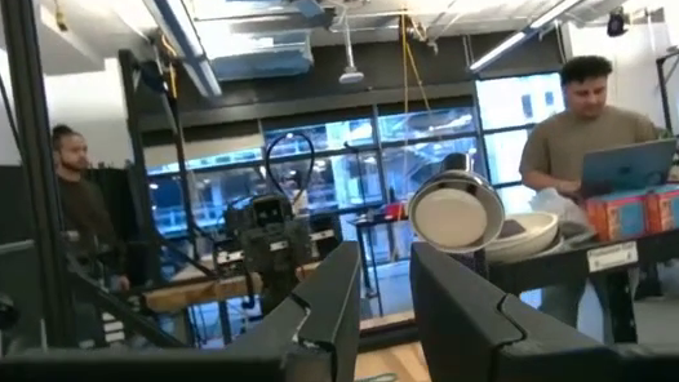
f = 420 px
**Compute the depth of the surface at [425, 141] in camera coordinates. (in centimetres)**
490 centimetres

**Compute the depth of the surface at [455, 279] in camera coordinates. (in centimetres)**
8 centimetres

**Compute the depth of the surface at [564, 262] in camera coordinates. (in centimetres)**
133 centimetres

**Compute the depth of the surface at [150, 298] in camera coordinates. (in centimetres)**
172 centimetres

